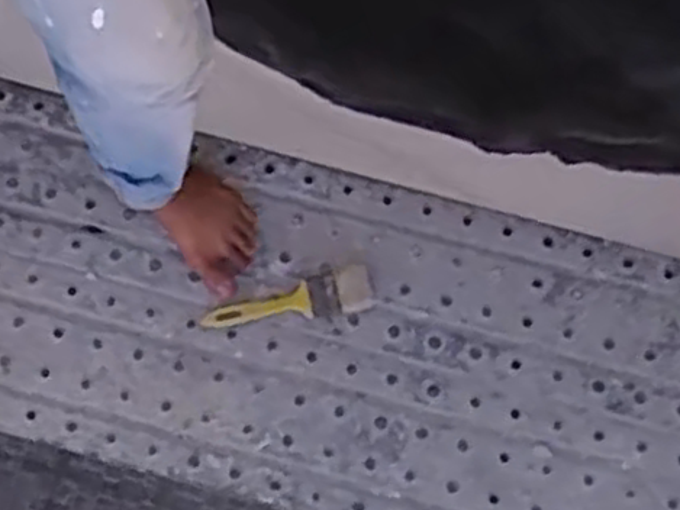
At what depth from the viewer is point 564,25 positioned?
1294mm

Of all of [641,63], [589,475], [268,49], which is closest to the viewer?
[589,475]

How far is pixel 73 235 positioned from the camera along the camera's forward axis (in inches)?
47.28

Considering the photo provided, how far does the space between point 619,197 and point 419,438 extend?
2.467 feet

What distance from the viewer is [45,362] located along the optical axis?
1.166m

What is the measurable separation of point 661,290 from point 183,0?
69.6 centimetres

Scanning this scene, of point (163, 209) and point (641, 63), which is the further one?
point (641, 63)

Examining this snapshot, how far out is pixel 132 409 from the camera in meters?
1.150

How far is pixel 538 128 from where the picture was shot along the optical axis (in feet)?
4.941

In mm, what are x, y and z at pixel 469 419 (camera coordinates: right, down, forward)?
(152, 195, 1143)

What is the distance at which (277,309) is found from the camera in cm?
117.5

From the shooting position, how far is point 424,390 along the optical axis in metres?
1.149

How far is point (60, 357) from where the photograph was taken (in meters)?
1.167

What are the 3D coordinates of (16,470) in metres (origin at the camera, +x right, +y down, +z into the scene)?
(-0.925, 0.619, 2.767)

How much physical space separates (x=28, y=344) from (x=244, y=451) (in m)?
0.291

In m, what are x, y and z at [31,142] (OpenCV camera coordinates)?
(-0.379, -0.135, 1.230)

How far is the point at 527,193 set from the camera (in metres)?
1.797

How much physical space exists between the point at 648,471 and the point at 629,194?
0.682 meters

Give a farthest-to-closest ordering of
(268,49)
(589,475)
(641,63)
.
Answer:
(268,49) > (641,63) > (589,475)

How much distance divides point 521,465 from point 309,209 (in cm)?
39.9

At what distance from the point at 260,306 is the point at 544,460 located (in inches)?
15.03

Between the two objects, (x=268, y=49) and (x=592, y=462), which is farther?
(x=268, y=49)

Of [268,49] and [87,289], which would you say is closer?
[87,289]
